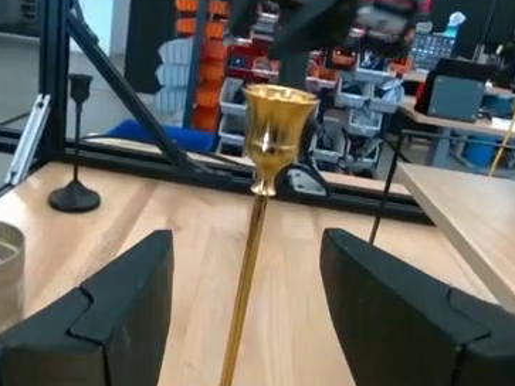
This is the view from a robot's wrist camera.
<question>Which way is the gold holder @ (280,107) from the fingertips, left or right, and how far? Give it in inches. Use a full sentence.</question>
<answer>With respect to the gripper tips, the lateral displacement of the gold holder @ (280,107) is 0.8 inches right.</answer>
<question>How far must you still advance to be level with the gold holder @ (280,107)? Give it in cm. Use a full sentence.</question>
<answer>The forward offset of the gold holder @ (280,107) from the gripper's fingertips along the gripper's pointing direction is 9.0 centimeters.</answer>
